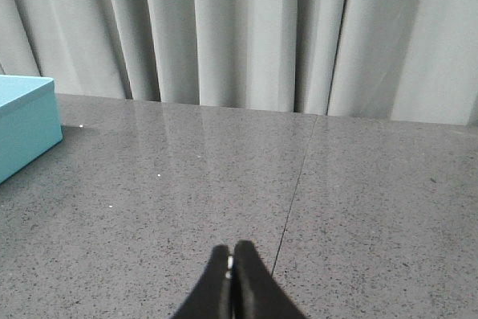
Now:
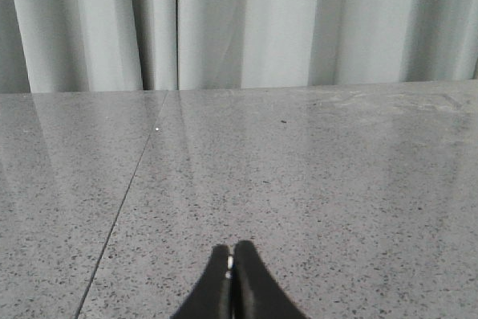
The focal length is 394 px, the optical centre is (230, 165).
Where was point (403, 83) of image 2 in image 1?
out of view
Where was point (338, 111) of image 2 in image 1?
out of view
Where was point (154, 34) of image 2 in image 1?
[312, 62]
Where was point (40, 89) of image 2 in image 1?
[207, 102]
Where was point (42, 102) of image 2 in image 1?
[207, 114]
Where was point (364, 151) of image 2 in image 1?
out of view
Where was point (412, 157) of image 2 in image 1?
out of view
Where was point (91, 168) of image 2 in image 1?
[250, 210]
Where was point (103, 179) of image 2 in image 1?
[260, 226]
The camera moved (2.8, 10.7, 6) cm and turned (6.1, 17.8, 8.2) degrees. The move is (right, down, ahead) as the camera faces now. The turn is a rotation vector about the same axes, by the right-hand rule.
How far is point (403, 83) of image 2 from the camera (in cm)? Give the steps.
Match in image 1: out of view, so can't triangulate
Depth by eye ≈ 68.5 cm
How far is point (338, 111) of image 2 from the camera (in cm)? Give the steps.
Match in image 1: out of view, so can't triangulate
Depth by eye ≈ 55.0 cm
